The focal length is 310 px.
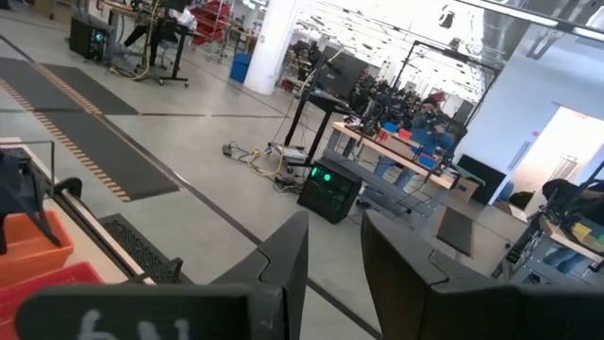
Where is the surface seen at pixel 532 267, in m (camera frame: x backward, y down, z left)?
(-2.566, 0.805, -1.925)

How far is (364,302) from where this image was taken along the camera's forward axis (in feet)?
7.213

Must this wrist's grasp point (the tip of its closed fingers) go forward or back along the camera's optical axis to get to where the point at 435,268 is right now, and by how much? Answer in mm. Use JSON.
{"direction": "back", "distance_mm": 44}

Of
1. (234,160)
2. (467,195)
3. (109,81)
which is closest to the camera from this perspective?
(234,160)

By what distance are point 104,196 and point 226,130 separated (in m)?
2.299

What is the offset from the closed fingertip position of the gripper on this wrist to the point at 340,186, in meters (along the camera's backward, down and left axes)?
(-2.985, 0.121, -0.341)

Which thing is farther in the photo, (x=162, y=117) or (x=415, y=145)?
(x=162, y=117)

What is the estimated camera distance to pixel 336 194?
3.113 metres

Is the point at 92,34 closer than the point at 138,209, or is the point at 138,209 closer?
the point at 138,209

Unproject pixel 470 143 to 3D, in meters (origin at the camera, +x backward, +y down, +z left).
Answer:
(-5.062, -0.491, -2.743)

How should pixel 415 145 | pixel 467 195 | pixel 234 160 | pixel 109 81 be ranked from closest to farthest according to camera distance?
1. pixel 415 145
2. pixel 234 160
3. pixel 109 81
4. pixel 467 195

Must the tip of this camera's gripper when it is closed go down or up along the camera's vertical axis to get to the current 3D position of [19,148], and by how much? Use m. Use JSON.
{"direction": "up", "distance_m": 0.086}

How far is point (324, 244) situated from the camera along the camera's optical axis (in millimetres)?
2694

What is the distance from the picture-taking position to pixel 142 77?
4.988m

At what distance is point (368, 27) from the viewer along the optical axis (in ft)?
16.634

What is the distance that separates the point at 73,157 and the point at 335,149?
2.510 m

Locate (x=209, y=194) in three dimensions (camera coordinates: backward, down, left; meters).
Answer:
(-2.741, 0.192, 0.854)

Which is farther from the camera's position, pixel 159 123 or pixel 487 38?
pixel 487 38

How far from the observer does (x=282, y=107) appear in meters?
6.110

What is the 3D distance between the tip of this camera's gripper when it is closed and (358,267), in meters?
2.601

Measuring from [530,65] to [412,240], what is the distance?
587.3 centimetres

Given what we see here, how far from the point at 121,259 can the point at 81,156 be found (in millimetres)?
2410

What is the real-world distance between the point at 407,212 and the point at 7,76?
473.7cm

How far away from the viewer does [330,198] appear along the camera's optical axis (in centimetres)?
313.9

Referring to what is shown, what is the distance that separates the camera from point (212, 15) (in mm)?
5562

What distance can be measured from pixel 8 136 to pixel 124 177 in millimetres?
949

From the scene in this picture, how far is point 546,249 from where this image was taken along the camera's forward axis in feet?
8.226
